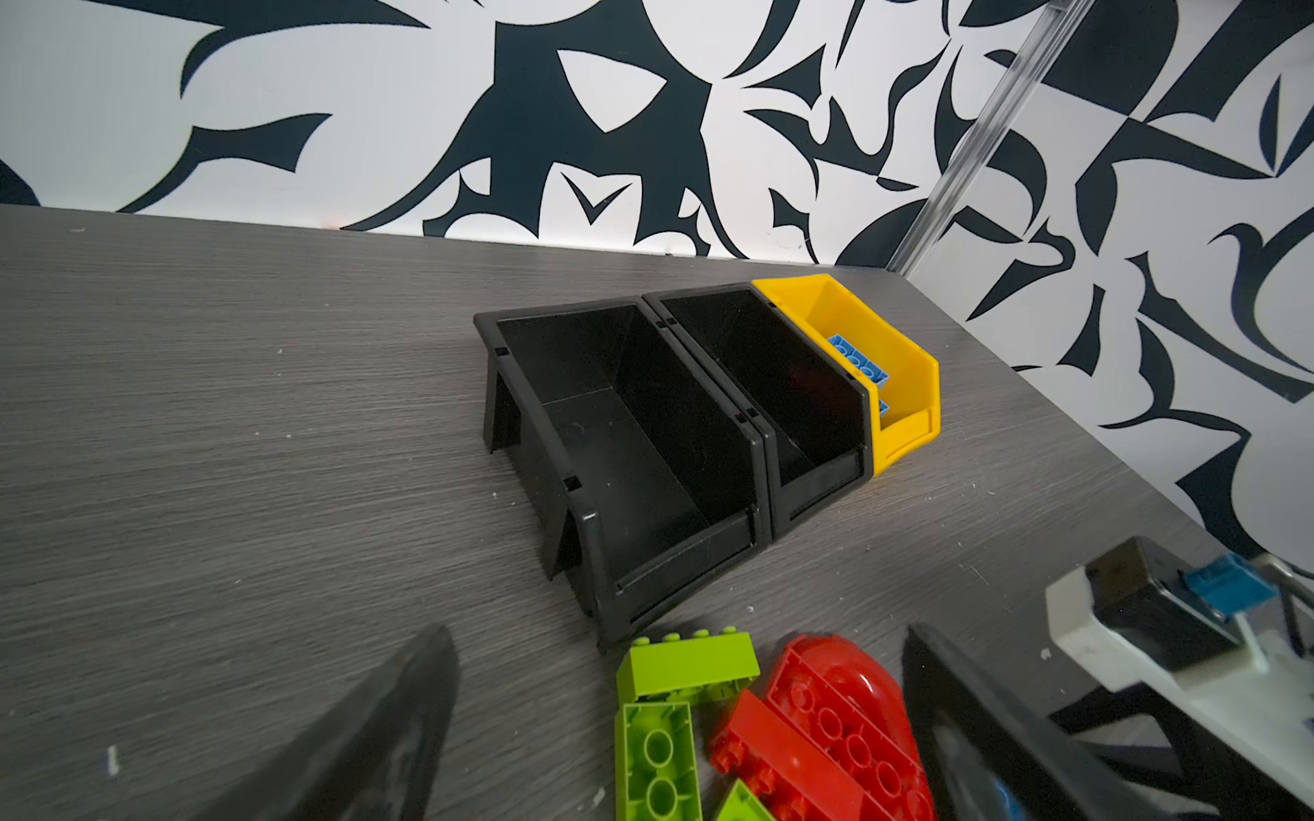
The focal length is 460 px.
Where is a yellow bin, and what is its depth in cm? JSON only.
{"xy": [814, 300], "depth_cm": 48.7}
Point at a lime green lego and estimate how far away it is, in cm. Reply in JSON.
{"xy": [654, 728], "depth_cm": 20.3}
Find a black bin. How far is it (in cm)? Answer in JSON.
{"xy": [632, 446], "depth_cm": 34.0}
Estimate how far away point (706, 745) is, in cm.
22.3
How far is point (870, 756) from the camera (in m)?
0.222
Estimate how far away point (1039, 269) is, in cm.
69.0
